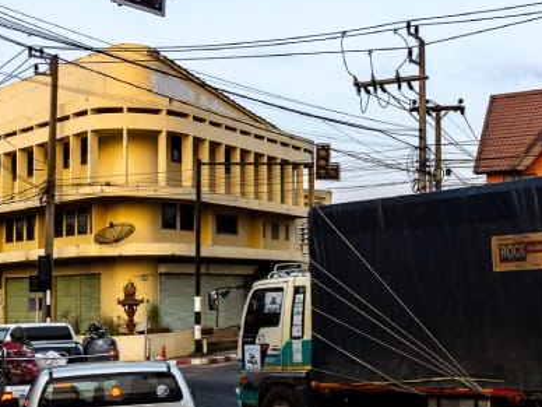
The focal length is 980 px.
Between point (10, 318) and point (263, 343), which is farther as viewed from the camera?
point (10, 318)

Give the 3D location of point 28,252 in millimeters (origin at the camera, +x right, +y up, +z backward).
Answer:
(-11610, -2322, -48822)

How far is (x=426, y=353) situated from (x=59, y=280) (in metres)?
37.1

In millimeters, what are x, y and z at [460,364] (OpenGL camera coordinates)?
(2283, -1939, -11811)

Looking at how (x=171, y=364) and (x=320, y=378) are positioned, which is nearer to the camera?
(x=171, y=364)

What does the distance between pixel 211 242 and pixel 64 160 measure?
7775mm

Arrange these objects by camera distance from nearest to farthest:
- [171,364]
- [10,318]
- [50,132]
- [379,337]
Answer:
[171,364] → [379,337] → [50,132] → [10,318]

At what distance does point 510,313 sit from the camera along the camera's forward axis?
37.0 feet

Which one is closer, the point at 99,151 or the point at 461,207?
the point at 461,207

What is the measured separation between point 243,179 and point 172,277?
703 centimetres

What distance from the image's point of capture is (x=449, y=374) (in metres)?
11.9

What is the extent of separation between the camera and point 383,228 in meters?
12.9

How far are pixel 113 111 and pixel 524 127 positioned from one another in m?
18.0

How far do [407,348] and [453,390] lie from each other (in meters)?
0.91

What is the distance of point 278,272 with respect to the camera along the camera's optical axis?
632 inches

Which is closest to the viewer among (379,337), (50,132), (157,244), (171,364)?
(171,364)

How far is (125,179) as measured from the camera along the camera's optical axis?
43.1m

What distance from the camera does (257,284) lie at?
51.8ft

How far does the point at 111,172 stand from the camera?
44242 mm

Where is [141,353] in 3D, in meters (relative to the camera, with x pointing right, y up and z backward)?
(-5.05, -5.88, -39.78)

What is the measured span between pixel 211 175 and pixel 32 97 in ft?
33.0

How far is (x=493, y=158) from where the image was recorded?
35524 millimetres

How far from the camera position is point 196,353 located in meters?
42.8
